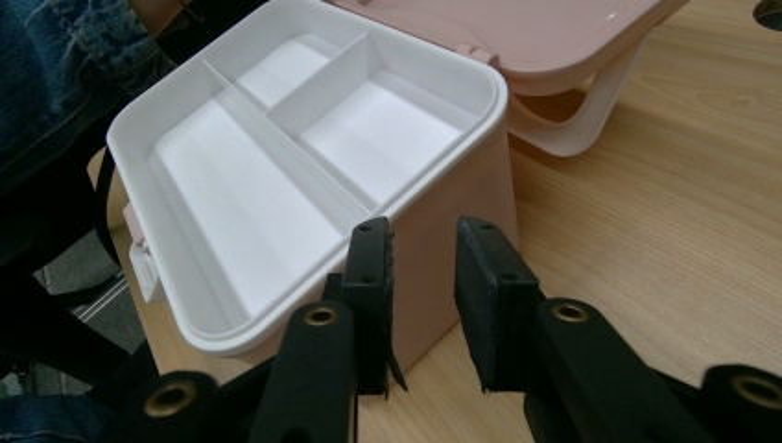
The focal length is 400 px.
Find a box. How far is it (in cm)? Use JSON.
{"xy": [323, 124], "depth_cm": 22.3}
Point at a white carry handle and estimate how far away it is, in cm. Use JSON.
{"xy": [565, 137], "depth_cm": 24.6}
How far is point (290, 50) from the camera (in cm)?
28.2
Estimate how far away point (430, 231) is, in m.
0.165
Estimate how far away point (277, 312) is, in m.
0.133
